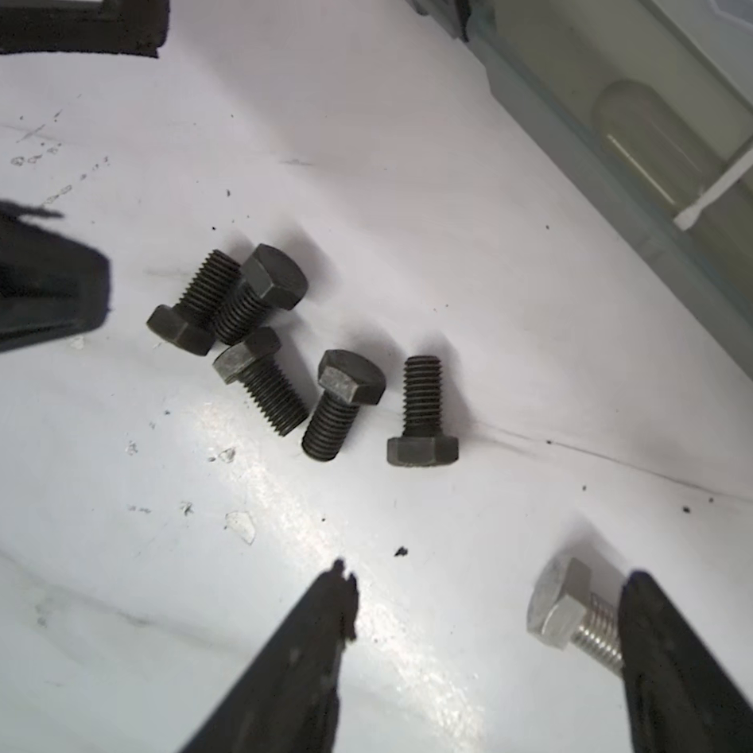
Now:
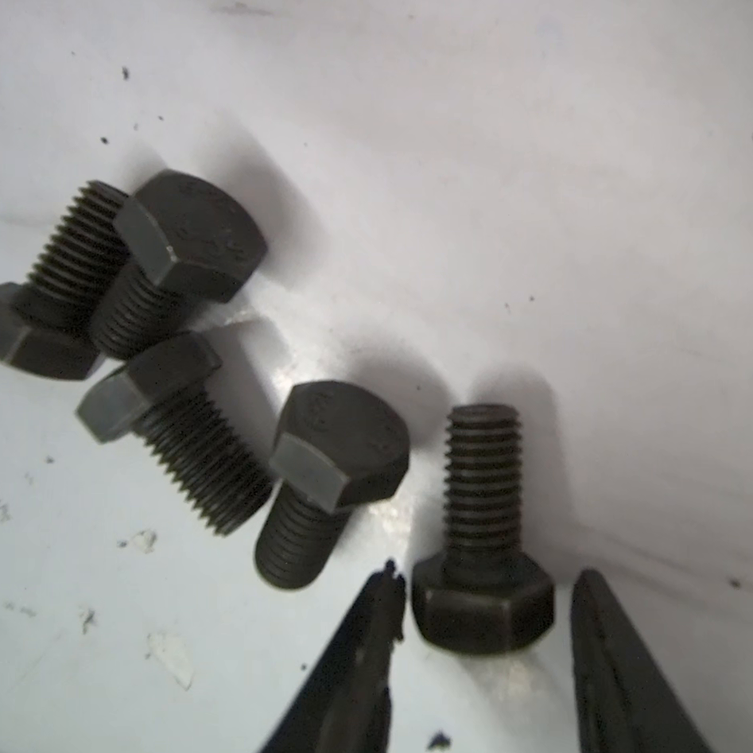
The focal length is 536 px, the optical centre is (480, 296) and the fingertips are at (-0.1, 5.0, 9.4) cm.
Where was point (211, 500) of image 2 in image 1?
[278, 415]
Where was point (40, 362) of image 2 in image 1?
[189, 344]
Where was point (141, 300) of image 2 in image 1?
[246, 308]
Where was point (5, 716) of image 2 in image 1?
[123, 583]
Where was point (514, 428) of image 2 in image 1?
[438, 366]
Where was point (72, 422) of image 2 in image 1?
[185, 388]
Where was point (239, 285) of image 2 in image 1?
[298, 301]
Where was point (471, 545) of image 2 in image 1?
[416, 423]
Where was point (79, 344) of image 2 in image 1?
[208, 334]
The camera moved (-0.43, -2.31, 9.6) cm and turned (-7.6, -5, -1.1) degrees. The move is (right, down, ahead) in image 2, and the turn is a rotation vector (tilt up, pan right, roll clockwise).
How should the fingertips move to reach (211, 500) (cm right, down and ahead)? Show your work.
Same point in image 1: (278, 415)
Lens distortion: small
Without the rotation = (278, 415) rotated by (7.6, 5, 1.1) degrees = (332, 337)
Disparity in y = 337 - 500 = -163 px
Pixels from centre = 337 - 296 = 41 px
Depth = (focal length * move down - pixels from centre * move ahead) / disparity = (536 * (-2.31) - 41 * 9.6) / (-163) = (-1238.16 - 393.6) / (-163) = -1631.76 / (-163) = 10.0 cm
Right of the camera ~ -5.0 cm
Down from the camera ~ 3.6 cm
From the fingertips = (right, down, depth) - fingertips = (-5.0, 3.6, 10.0) - (-0.1, 5.0, 9.4) = (-4.9, -1.4, 0.6) cm
Between the fingers? maybe
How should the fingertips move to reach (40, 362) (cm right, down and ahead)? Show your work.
Same point in image 1: (189, 344)
Lens distortion: small
Without the rotation = (189, 344) rotated by (7.6, 5, 1.1) degrees = (247, 267)
Disparity in x = 247 - 40 = 207 px
Pixels from centre = 247 - 480 = -233 px
Depth = (focal length * move right - pixels from centre * move ahead) / disparity = (536 * (-0.43) - (-233) * 9.6) / 207 = (-230.48 - (-2236.8)) / 207 = 2006.32 / 207 = 9.7 cm
Right of the camera = (x - centre x) * depth / focal length = (40 - 480) * 9.7 / 536 = -8.0 cm
Down from the camera = (y - centre y) * depth / focal length = (362 - 296) * 9.7 / 536 = 1.2 cm
From the fingertips = (right, down, depth) - fingertips = (-8.0, 1.2, 9.7) - (-0.1, 5.0, 9.4) = (-7.9, -3.8, 0.3) cm
Between the fingers? no
